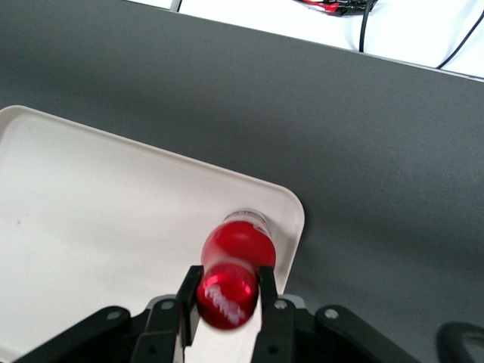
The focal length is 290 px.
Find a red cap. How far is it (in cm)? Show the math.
Position in the image: (228, 293)
Edges: (216, 327), (237, 265)
Size in pixels = √((237 − 216)² + (327 − 265)²) = 65 px
True size ≈ 2.8 cm
Distance = focal length × true size ÷ size in pixels = 290 × 2.8 ÷ 65 = 12.5 cm
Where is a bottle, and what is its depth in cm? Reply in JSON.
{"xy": [237, 247], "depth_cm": 18.6}
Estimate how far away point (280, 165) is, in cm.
31.9
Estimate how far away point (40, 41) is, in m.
0.351
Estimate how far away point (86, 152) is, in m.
0.333
